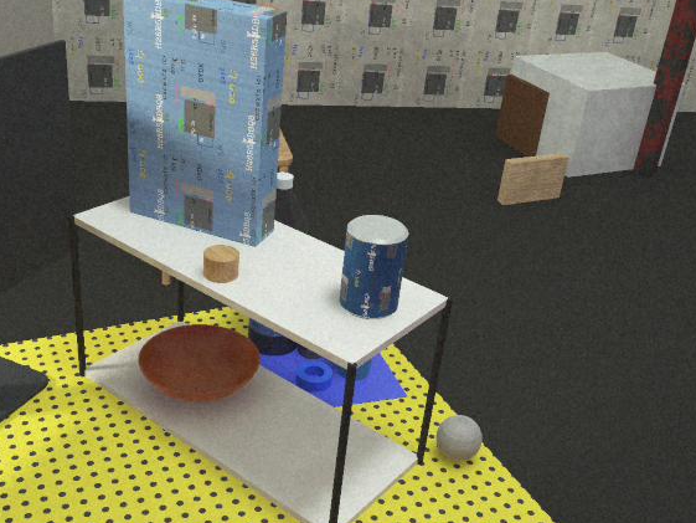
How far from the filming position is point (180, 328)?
1366mm

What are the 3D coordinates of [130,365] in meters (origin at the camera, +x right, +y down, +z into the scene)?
(-0.349, 0.168, 1.344)

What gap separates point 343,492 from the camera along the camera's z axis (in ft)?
3.748

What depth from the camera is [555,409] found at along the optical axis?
8.026 ft

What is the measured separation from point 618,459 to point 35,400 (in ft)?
5.275

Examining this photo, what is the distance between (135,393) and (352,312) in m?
0.442

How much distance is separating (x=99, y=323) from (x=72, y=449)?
1.473 m

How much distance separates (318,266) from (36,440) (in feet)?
1.561

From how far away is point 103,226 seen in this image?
1.176 meters

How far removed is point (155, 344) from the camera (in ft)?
4.377

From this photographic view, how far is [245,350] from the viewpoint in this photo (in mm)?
1353

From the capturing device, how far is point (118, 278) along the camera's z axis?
284.5 centimetres

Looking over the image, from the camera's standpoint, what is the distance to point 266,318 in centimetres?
101.0

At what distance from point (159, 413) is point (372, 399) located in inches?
13.21

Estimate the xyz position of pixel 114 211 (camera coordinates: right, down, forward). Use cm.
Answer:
(-34.0, -7.2, 122.0)

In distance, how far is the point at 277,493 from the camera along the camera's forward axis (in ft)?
3.700

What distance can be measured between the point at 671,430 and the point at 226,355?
5.149ft

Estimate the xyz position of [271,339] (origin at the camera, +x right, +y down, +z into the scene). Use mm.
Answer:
(-129, 131, 1407)
